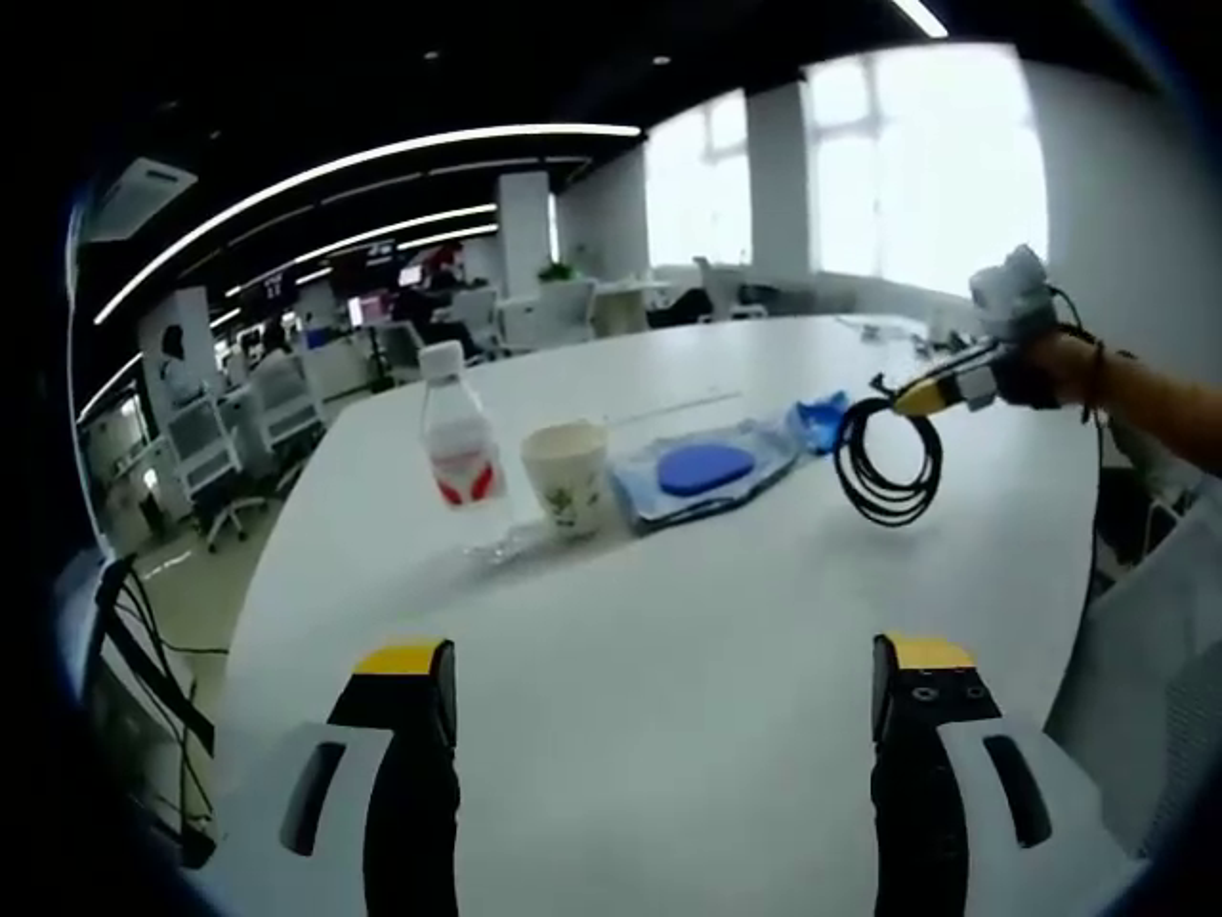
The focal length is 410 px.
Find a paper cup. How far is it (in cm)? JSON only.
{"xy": [568, 476], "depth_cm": 30.4}
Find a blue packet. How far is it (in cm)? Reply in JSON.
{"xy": [823, 417], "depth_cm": 49.8}
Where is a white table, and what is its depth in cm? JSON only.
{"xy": [650, 612], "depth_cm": 26.5}
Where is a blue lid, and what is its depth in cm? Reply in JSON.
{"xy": [701, 470], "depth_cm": 40.3}
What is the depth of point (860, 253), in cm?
216.9
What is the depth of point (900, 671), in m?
0.077
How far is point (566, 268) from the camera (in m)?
3.287
